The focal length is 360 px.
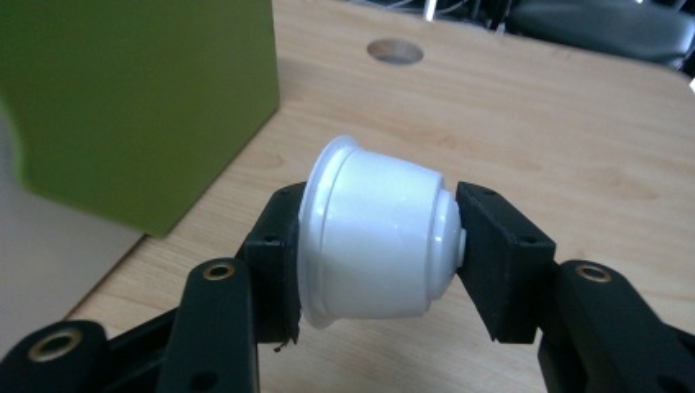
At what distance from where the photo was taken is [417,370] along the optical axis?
0.451 ft

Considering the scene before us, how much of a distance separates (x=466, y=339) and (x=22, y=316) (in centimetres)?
16.4

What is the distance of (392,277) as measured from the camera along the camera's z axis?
83 millimetres

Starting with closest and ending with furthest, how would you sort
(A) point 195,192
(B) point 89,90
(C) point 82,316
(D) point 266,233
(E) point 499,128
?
(D) point 266,233 < (B) point 89,90 < (C) point 82,316 < (A) point 195,192 < (E) point 499,128

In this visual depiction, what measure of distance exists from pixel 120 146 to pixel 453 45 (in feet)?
0.973

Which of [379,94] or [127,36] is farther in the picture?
[379,94]

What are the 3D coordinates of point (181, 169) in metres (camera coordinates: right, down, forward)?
(-0.077, -0.012, 0.166)

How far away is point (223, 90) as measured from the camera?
0.590 feet

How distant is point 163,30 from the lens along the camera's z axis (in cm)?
13.3

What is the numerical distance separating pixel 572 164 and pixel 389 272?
20.0 centimetres

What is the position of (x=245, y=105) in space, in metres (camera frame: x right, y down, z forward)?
(-0.058, -0.052, 0.202)

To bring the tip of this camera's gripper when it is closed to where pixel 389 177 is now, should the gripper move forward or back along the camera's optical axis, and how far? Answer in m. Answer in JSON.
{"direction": "back", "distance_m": 0.023}

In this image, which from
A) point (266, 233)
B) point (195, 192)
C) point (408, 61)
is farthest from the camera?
point (408, 61)

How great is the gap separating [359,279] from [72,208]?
110 mm

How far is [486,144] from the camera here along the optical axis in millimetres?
234

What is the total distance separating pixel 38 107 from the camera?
100mm

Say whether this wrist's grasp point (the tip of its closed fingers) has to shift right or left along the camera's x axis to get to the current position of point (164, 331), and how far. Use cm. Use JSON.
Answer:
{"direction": "left", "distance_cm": 4.3}

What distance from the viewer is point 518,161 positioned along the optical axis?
8.85 inches

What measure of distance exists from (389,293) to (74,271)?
12.5 centimetres

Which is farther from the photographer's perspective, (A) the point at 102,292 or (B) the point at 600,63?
(B) the point at 600,63

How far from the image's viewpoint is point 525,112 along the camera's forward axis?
262mm

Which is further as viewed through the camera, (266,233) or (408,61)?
(408,61)

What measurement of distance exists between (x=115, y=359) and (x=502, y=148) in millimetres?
230

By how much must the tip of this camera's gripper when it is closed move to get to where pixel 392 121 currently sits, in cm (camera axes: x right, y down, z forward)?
(2.2, -5.7, 13.2)

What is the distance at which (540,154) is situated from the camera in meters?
0.230

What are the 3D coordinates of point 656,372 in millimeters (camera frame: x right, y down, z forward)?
(40, 23, 46)

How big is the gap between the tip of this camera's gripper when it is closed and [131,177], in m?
0.099
